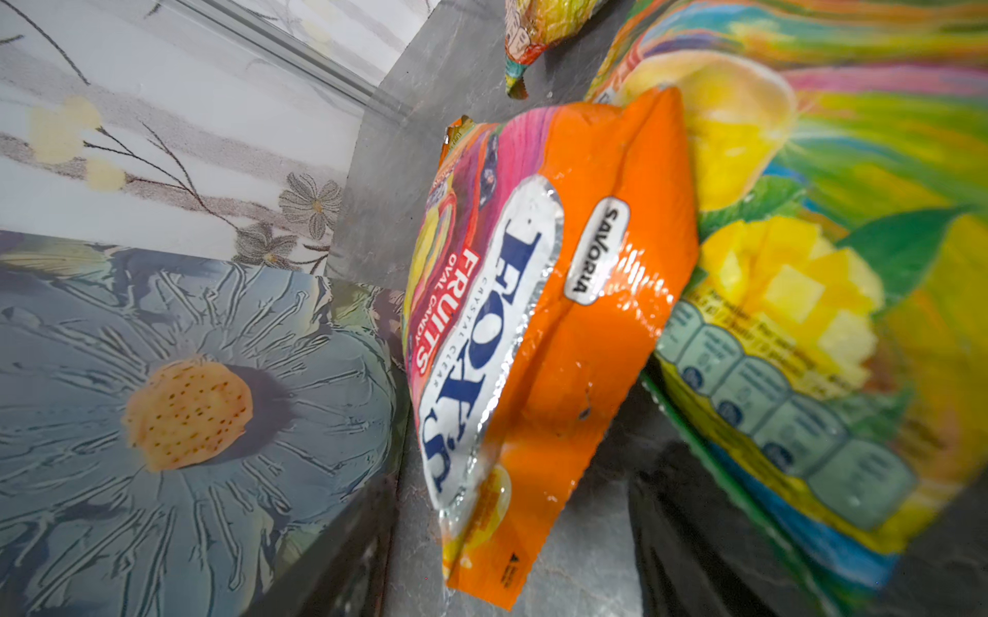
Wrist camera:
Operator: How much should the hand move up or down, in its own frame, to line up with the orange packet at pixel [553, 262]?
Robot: Up by 5.8 centimeters
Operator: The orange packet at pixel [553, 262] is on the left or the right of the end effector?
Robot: Right
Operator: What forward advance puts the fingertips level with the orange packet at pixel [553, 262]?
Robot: Around 1.6 centimeters
